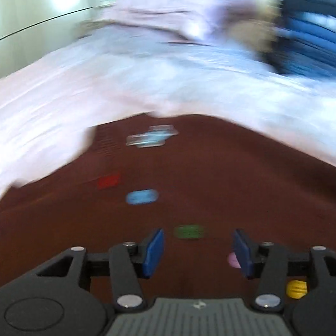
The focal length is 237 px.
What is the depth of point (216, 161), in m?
0.320
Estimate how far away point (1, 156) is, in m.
0.379
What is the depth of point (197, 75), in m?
0.631
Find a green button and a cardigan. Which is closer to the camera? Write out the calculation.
Green button: pixel (189, 231), depth ~ 24.1 cm
Cardigan: pixel (203, 180), depth ~ 29.4 cm
Depths: 24.1 < 29.4
Closer: green button
